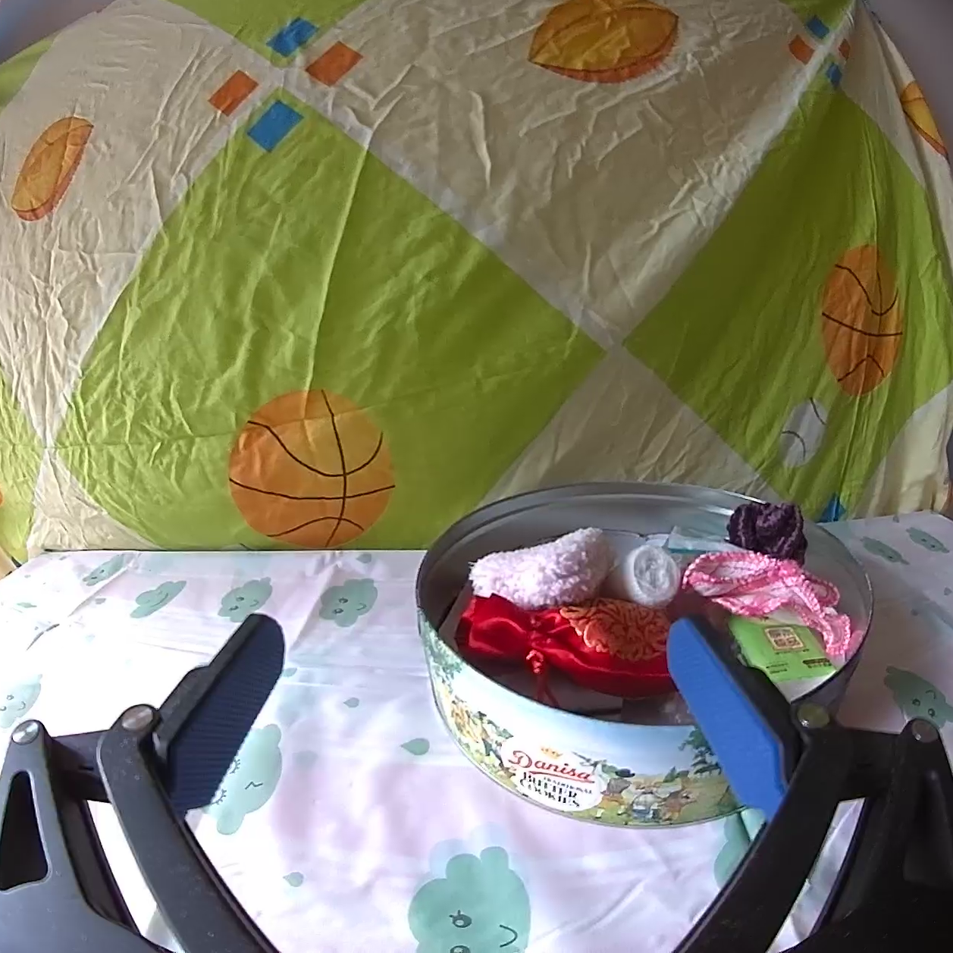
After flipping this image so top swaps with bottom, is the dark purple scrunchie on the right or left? right
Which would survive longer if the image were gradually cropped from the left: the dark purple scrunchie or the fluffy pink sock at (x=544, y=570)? the dark purple scrunchie
